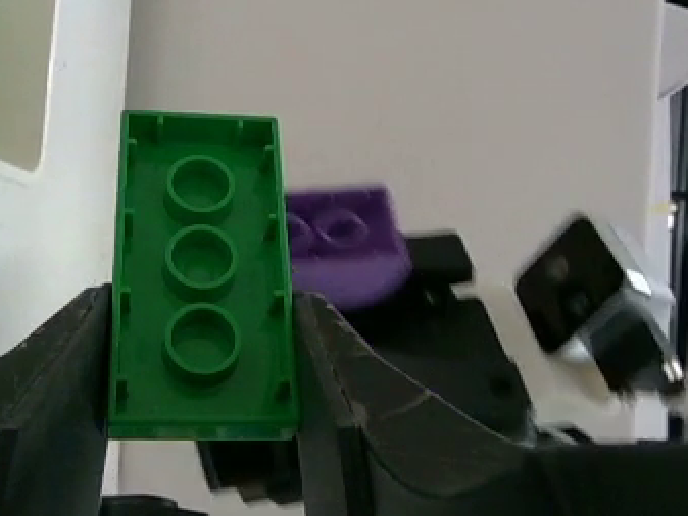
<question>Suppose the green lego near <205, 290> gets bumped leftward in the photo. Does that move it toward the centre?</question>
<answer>no</answer>
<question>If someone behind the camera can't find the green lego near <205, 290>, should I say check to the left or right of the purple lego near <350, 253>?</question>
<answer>left</answer>
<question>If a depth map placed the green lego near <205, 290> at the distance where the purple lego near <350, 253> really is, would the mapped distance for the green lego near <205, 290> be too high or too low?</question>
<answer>too high</answer>
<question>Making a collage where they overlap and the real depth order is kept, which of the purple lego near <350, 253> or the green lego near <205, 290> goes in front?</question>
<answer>the green lego</answer>
